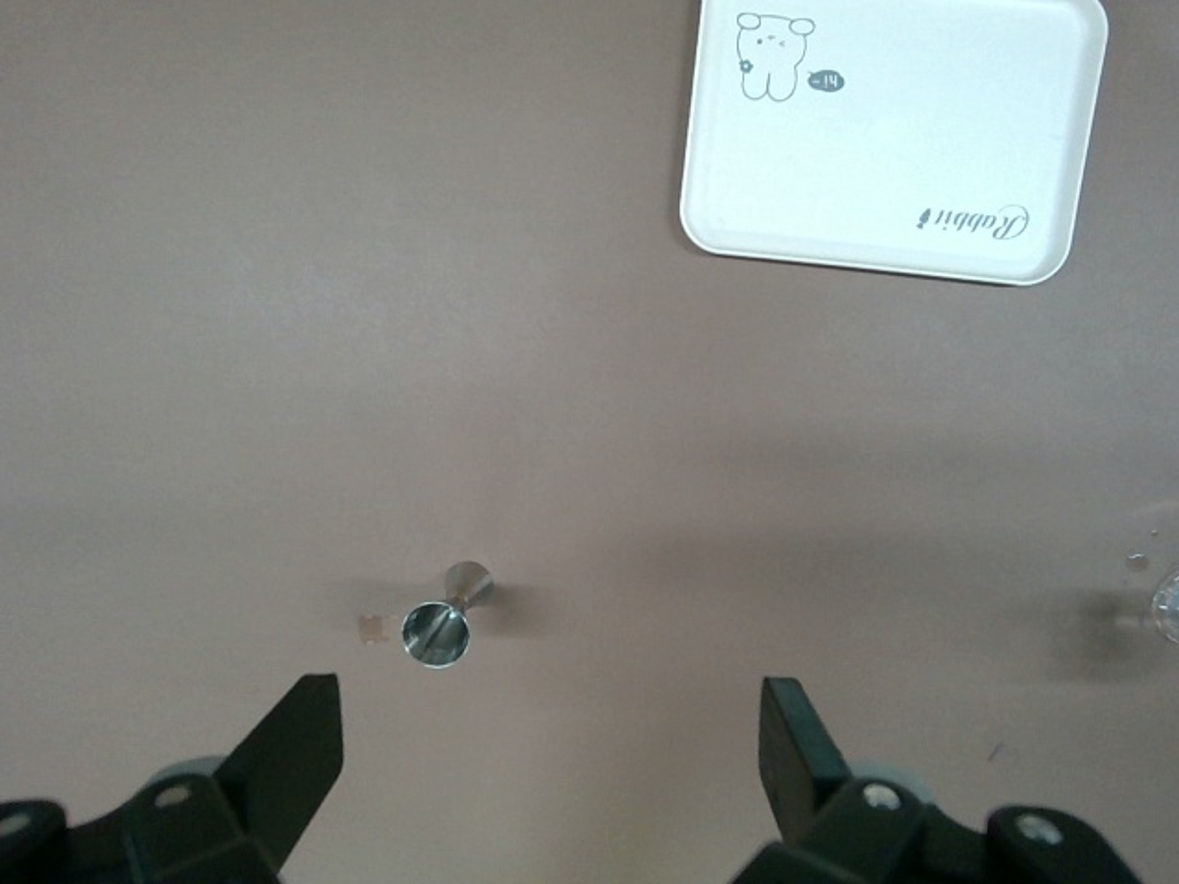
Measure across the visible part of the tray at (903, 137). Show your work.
Physical size ≈ 31.1 cm
Opposite edges: (690, 105), (1086, 146)
Size in the image = √((1086 - 690)² + (146 - 105)²) = 398 px
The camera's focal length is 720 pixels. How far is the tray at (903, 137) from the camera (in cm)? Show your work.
Depth = focal length × physical size / size in the image = 720 × 31.1 / 398 = 56.3 cm
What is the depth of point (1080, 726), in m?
0.615
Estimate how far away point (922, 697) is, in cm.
61.3
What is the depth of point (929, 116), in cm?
55.2
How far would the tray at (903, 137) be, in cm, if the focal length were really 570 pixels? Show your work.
Depth = focal length × physical size / size in the image = 570 × 31.1 / 398 = 44.5 cm
